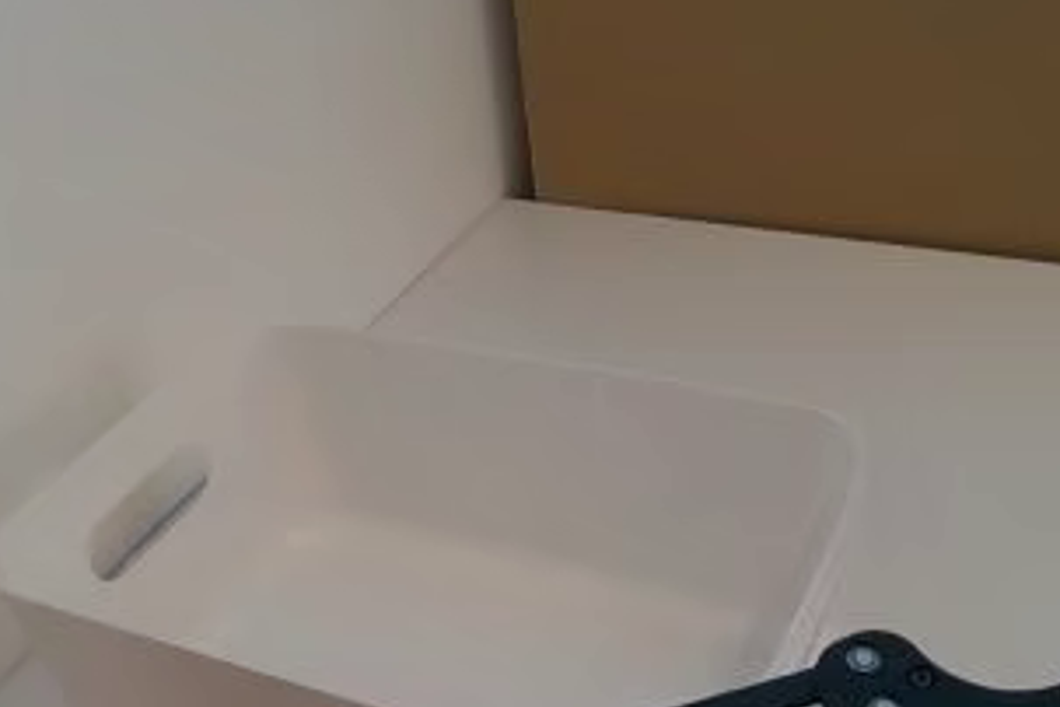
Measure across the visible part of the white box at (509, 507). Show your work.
Actual size ≈ 28.9 cm
Opposite edges: (71, 700), (756, 399)
Size in pixels = √((756 - 71)² + (700 - 399)²) = 748 px
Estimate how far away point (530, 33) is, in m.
0.911
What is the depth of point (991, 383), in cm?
72.9
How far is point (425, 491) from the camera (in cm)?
64.4
